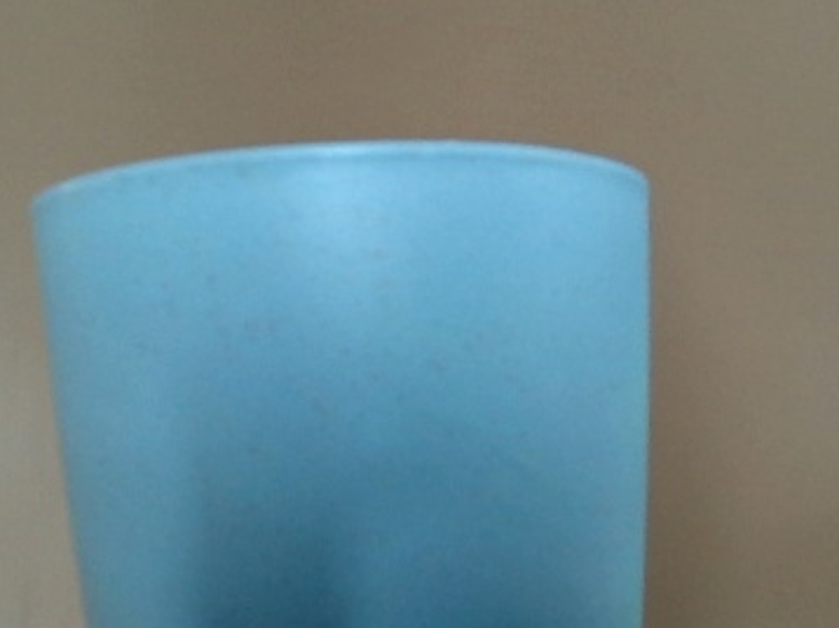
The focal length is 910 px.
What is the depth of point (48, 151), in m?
0.39
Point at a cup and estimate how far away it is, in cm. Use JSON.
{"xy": [348, 369], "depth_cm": 8.0}
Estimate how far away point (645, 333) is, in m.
0.10
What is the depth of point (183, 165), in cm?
7.8
